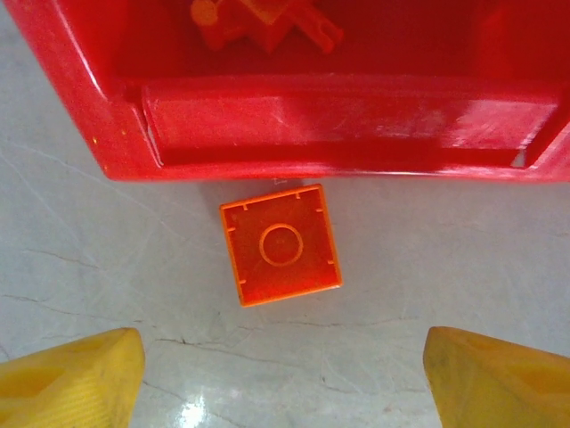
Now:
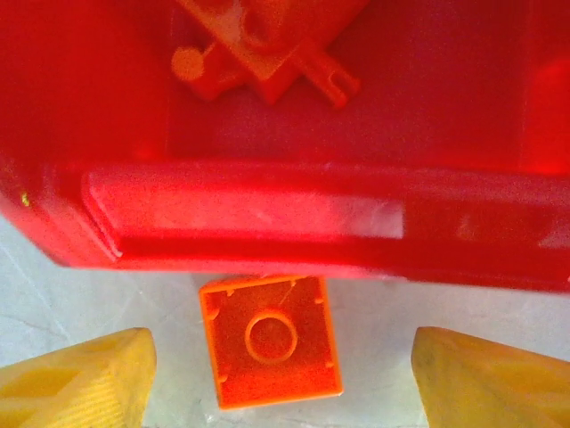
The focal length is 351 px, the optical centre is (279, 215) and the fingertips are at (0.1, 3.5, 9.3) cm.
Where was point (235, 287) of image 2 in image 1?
[250, 202]
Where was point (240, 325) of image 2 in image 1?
[255, 235]
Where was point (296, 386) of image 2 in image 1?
[302, 283]
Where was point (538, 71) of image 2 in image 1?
[486, 17]
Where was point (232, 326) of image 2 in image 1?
[248, 237]
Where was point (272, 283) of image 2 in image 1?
[280, 197]
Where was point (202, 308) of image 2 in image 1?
[222, 223]
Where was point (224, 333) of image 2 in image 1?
[242, 243]
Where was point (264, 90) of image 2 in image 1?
[267, 37]
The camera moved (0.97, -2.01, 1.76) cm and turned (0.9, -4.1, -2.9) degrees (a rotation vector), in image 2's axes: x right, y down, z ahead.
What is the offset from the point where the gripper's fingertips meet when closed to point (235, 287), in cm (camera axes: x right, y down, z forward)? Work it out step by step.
Same point in image 1: (250, 202)
Lens distortion: small
With the camera's turn undone = (250, 202) rotated by (-0.9, 4.1, 2.9) degrees = (276, 207)
Shift in y = 207 - 287 = -80 px
Pixels from centre = 207 - 215 = -8 px
Depth = (focal length * move down - pixels from centre * move ahead) / shift = (351 * (-2.01) - (-8) * 1.76) / (-80) = (-705.51 - (-14.08)) / (-80) = -691.43 / (-80) = 8.6 cm
Right of the camera = (x - centre x) * depth / focal length = (235 - 279) * 8.6 / 351 = -1.1 cm
Down from the camera = (y - centre y) * depth / focal length = (287 - 215) * 8.6 / 351 = 1.8 cm
Offset = (right, down, depth) - fingertips = (-1.1, 1.8, 8.6) - (0.1, 3.5, 9.3) = (-1.2, -1.7, -0.7) cm
Is that point where the fingertips would close? no
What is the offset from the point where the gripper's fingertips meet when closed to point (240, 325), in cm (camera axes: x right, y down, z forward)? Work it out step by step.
Same point in image 1: (255, 235)
Lens distortion: small
With the camera's turn undone = (255, 235) rotated by (-0.9, 4.1, 2.9) degrees = (279, 240)
Shift in y = 240 - 325 = -85 px
Pixels from centre = 240 - 215 = 25 px
Depth = (focal length * move down - pixels from centre * move ahead) / shift = (351 * (-2.01) - 25 * 1.76) / (-85) = (-705.51 - 44) / (-85) = -749.51 / (-85) = 8.8 cm
Right of the camera = (x - centre x) * depth / focal length = (240 - 279) * 8.8 / 351 = -1.0 cm
Down from the camera = (y - centre y) * depth / focal length = (325 - 215) * 8.8 / 351 = 2.8 cm
Offset = (right, down, depth) - fingertips = (-1.0, 2.8, 8.8) - (0.1, 3.5, 9.3) = (-1.1, -0.7, -0.5) cm
Is that point where the fingertips would close? yes
